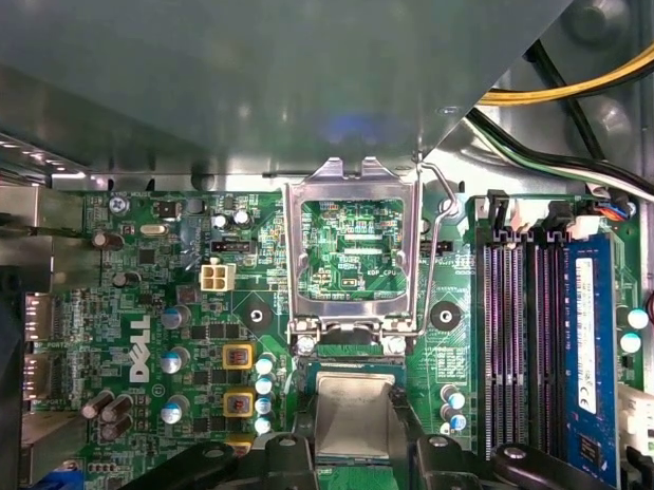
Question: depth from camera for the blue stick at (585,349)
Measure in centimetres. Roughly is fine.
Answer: 15cm.

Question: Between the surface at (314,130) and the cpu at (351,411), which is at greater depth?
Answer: The cpu at (351,411).

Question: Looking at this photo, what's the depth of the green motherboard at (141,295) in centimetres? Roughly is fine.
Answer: 17cm.

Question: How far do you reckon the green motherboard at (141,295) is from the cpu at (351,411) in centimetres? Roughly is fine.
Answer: 9cm.

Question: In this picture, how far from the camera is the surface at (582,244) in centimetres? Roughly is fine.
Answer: 15cm.

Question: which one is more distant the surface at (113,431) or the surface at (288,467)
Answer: The surface at (113,431).

